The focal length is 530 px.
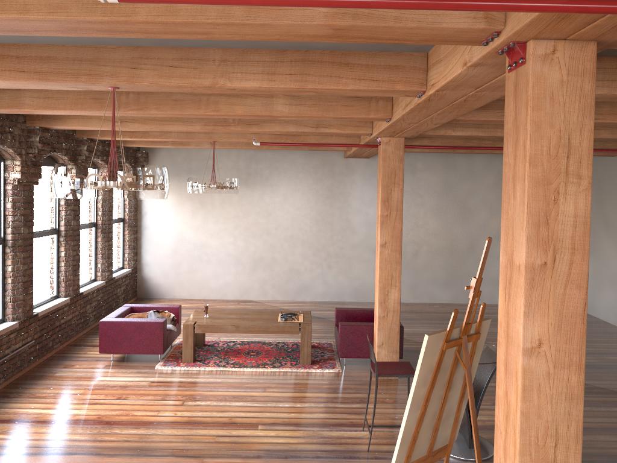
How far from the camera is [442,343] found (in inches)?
129

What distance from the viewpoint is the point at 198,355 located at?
7575 millimetres

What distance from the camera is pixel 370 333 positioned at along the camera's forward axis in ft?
23.5

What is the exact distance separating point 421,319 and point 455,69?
7.62m

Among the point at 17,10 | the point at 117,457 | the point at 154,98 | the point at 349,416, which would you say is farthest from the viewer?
the point at 349,416

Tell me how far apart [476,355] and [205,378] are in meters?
4.10

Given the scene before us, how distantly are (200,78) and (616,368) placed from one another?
6995mm

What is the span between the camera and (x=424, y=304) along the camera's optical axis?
11.4m

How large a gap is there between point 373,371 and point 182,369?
121 inches

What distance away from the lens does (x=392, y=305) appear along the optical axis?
6795 millimetres

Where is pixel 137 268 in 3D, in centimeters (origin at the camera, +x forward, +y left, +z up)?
(1142, 367, -132)

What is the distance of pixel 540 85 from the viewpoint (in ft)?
7.65

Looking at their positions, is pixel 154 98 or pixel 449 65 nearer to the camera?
pixel 449 65

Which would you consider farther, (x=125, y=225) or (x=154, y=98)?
(x=125, y=225)

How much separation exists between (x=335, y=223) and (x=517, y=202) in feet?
29.6

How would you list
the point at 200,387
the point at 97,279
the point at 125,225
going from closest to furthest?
the point at 200,387, the point at 97,279, the point at 125,225

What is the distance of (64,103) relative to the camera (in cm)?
522

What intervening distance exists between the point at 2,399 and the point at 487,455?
5.16 metres

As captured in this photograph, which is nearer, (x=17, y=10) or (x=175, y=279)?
(x=17, y=10)

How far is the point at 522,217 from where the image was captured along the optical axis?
7.81ft

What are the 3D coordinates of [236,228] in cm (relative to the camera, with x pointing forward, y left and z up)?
(1143, 154, -46)

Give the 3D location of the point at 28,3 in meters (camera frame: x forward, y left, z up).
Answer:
(2.30, 1.20, 0.87)

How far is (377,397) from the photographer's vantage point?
6212mm
